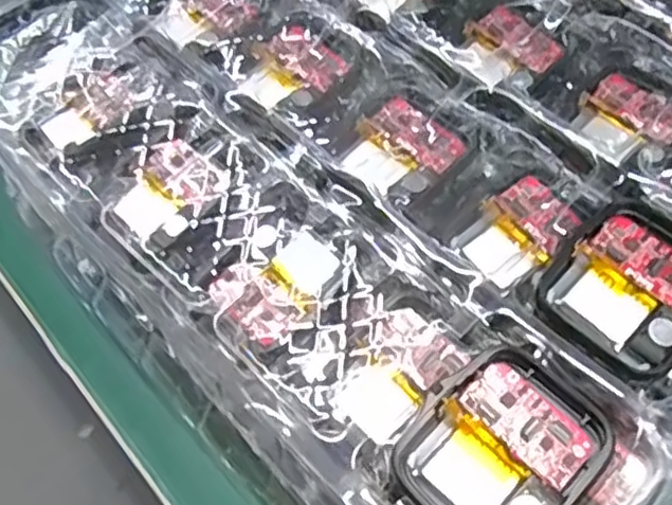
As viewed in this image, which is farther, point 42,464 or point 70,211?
point 42,464

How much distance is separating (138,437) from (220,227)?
82mm

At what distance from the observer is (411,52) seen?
0.757ft

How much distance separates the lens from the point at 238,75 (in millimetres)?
233

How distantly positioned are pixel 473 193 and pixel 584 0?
0.08 m

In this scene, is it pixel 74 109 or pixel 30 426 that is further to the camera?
pixel 30 426

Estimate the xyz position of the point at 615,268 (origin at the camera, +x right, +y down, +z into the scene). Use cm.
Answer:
(7.3, 0.4, 18.1)

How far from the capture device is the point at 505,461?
0.534 feet

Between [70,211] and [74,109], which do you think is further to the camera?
[74,109]

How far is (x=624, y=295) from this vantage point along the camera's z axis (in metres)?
0.18

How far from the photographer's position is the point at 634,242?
183mm

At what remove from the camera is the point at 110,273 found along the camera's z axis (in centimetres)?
23.4

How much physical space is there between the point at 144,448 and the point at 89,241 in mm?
70

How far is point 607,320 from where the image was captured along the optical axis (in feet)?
0.57

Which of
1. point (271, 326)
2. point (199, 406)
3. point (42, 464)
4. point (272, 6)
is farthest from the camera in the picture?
point (42, 464)

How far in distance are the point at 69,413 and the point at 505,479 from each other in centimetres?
95.3

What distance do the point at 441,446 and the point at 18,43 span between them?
21.1 centimetres

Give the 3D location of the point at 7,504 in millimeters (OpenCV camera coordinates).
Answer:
(-425, 327, 966)

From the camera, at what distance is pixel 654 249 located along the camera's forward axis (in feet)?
0.60

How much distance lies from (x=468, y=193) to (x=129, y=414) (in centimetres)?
13.4

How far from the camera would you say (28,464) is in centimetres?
98.9

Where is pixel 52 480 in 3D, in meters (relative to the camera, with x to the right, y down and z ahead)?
(-0.373, 0.300, 0.976)

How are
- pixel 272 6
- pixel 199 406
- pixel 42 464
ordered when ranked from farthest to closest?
1. pixel 42 464
2. pixel 272 6
3. pixel 199 406
